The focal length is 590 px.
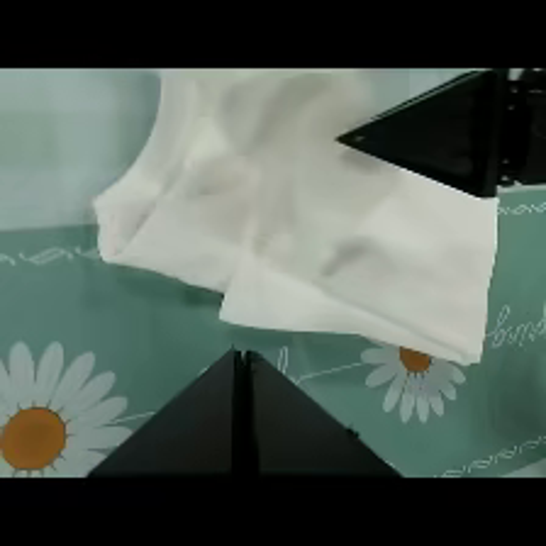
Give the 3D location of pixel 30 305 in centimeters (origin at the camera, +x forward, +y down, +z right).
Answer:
(36.2, 1.5, -13.9)

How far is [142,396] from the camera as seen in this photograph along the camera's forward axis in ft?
1.26

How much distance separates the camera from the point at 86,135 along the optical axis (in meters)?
0.40

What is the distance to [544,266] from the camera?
576mm

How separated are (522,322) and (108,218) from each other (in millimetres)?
399

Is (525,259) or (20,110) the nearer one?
(20,110)

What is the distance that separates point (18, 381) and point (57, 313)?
47mm

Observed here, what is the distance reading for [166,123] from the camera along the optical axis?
1.268 feet

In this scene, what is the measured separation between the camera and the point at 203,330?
41.2 centimetres

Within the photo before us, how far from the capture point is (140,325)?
39.1cm

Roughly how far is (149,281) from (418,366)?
0.785 ft

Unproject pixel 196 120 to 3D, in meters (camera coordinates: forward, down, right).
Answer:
(0.386, -0.107, -0.038)

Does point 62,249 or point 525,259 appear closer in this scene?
point 62,249

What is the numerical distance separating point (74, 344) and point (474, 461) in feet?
1.16

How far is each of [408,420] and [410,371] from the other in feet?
0.13

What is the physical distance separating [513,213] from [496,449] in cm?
22.4

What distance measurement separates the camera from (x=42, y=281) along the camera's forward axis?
1.206 ft

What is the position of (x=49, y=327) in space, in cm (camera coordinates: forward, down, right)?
(36.5, 2.8, -12.8)

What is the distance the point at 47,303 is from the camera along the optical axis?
0.37 m

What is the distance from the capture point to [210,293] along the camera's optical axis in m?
0.42
